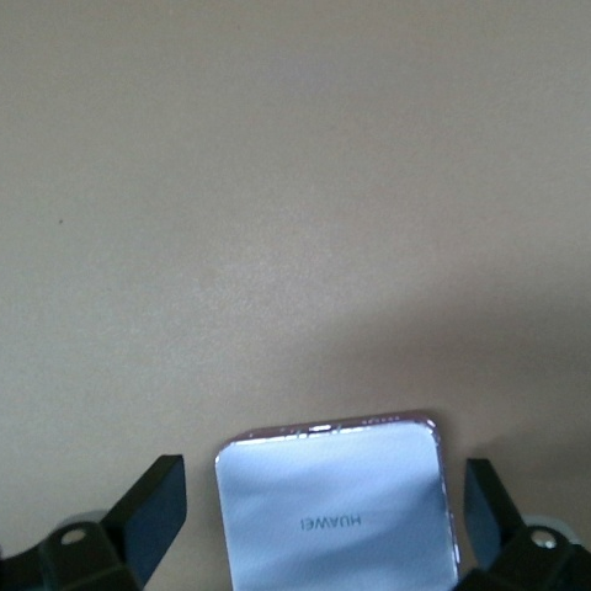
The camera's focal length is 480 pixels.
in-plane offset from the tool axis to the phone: Right 0.2 cm; down 0.5 cm
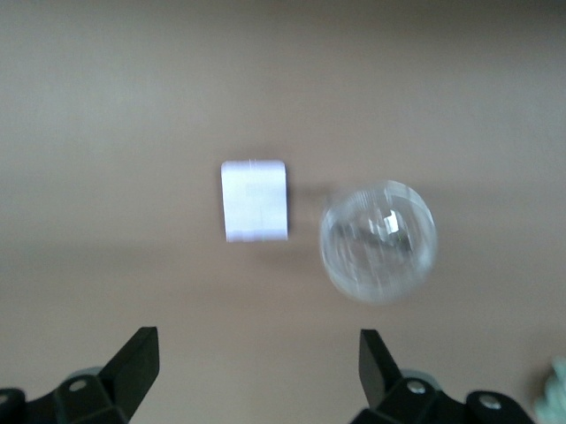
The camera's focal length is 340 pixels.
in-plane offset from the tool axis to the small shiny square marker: Left 2.4 cm; up 6.5 cm
